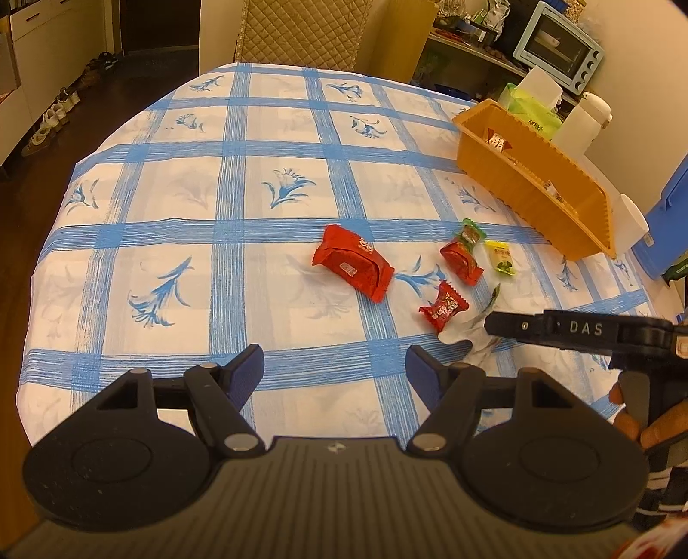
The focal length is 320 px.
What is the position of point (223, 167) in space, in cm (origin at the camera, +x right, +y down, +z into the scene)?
(-11.4, -10.6, 30.1)

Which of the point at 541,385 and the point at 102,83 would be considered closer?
the point at 541,385

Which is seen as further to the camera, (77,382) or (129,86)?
(129,86)

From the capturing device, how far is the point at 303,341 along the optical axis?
22.4 cm

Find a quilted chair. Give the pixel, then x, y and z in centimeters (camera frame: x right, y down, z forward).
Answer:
(300, 30), at (-11.8, -81.3, 85.3)

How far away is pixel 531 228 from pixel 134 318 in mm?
449

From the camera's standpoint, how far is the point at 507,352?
0.833 ft

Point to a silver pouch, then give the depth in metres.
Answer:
[466,331], 0.241 metres

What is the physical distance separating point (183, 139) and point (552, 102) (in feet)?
2.183

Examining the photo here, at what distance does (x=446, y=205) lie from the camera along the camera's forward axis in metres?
0.343

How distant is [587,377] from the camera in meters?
0.257

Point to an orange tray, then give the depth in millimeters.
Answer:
(533, 189), 324 millimeters

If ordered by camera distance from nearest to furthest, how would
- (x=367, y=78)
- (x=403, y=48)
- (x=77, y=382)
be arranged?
1. (x=77, y=382)
2. (x=367, y=78)
3. (x=403, y=48)

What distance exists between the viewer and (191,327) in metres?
0.210

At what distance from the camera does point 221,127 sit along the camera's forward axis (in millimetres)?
337

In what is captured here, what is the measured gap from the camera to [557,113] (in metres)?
1.040

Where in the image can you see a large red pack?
(353, 262)

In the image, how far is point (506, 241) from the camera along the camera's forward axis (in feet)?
1.101

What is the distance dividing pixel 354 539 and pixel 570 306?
1.275 feet

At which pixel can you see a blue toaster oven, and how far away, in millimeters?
(559, 47), 819 millimeters

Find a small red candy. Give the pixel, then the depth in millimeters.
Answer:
(443, 306), 245 millimeters

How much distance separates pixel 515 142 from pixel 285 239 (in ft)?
1.438

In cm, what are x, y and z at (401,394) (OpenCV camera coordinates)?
(4.8, 8.8, 21.6)
